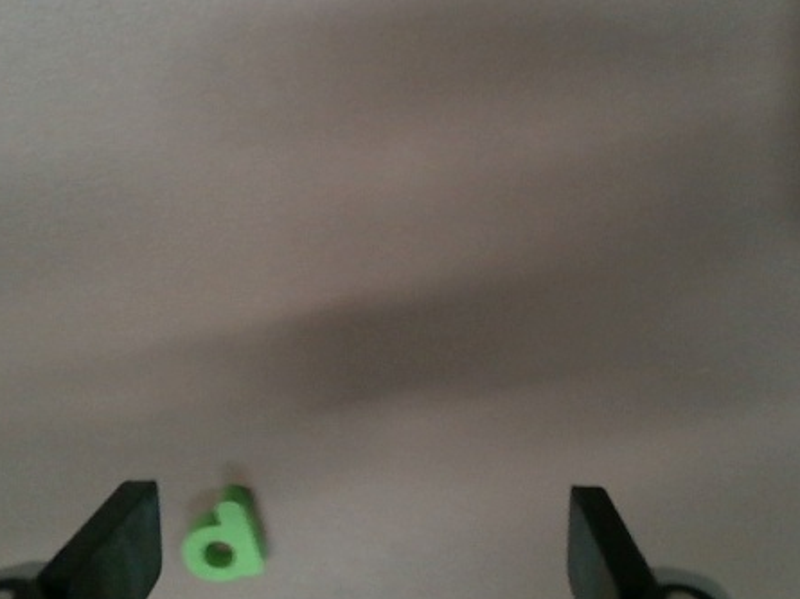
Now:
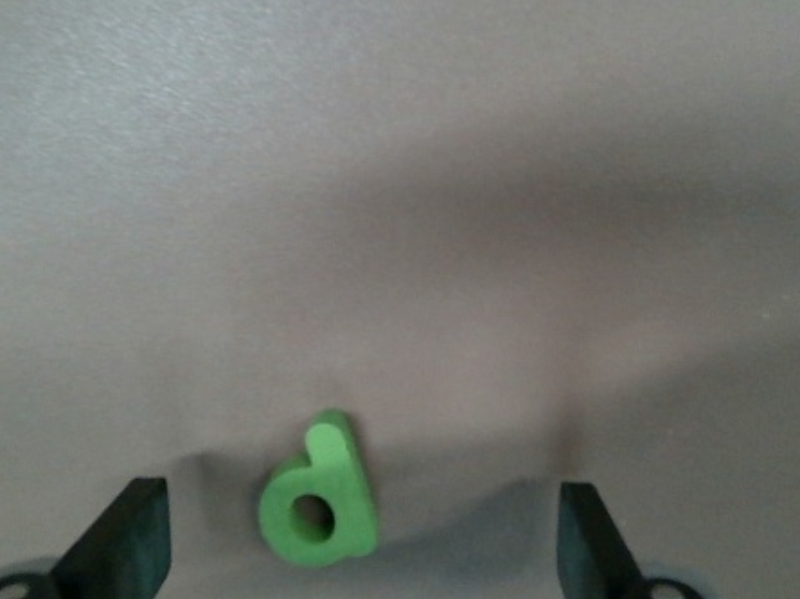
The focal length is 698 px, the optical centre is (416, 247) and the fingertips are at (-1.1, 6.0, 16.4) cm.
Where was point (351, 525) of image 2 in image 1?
[246, 558]
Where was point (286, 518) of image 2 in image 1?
[201, 555]
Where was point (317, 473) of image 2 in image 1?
[223, 529]
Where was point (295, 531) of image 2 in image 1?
[207, 561]
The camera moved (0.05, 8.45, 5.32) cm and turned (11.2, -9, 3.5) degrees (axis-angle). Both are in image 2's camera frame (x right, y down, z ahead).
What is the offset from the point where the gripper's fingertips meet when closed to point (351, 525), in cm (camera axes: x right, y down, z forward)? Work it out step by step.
Match in image 1: (246, 558)
Lens distortion: small
With the camera's turn undone = (246, 558) rotated by (-11.2, 9, -3.5) degrees = (371, 737)
Disparity in y = 737 - 525 = 212 px
Pixels from centre = 737 - 247 = 490 px
Depth = (focal length * move down - pixels from centre * move ahead) / disparity = (698 * 8.45 - 490 * 5.32) / 212 = (5898.1 - 2606.8) / 212 = 3291.3 / 212 = 15.5 cm
Right of the camera = (x - centre x) * depth / focal length = (351 - 416) * 15.5 / 698 = -1.4 cm
Down from the camera = (y - centre y) * depth / focal length = (525 - 247) * 15.5 / 698 = 6.2 cm
From the fingertips = (right, down, depth) - fingertips = (-1.4, 6.2, 15.5) - (-1.1, 6.0, 16.4) = (-0.3, 0.2, -0.9) cm
Would the fingertips close on that exact spot? yes
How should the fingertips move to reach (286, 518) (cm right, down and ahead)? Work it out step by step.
Match in image 1: (201, 555)
Lens distortion: small
With the camera's turn undone = (201, 555) rotated by (-11.2, 9, -3.5) degrees = (324, 732)
Disparity in y = 732 - 518 = 214 px
Pixels from centre = 732 - 247 = 485 px
Depth = (focal length * move down - pixels from centre * move ahead) / disparity = (698 * 8.45 - 485 * 5.32) / 214 = (5898.1 - 2580.2) / 214 = 3317.9 / 214 = 15.5 cm
Right of the camera = (x - centre x) * depth / focal length = (286 - 416) * 15.5 / 698 = -2.9 cm
Down from the camera = (y - centre y) * depth / focal length = (518 - 247) * 15.5 / 698 = 6.0 cm
From the fingertips = (right, down, depth) - fingertips = (-2.9, 6.0, 15.5) - (-1.1, 6.0, 16.4) = (-1.8, 0.0, -0.9) cm
Would the fingertips close on that exact spot? yes
